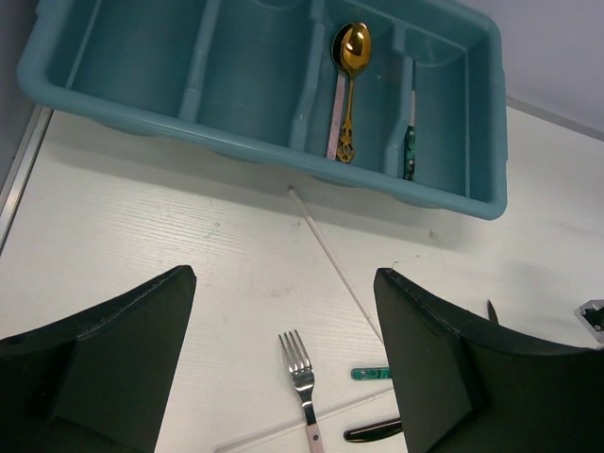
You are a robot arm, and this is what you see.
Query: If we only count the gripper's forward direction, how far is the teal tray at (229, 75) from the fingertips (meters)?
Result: 0.358 meters
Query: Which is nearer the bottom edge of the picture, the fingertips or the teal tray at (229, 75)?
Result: The fingertips
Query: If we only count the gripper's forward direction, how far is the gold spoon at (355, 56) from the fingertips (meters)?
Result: 0.419 meters
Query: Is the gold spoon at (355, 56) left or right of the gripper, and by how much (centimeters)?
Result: Right by 8.0 centimeters
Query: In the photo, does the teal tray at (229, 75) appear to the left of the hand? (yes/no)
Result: Yes
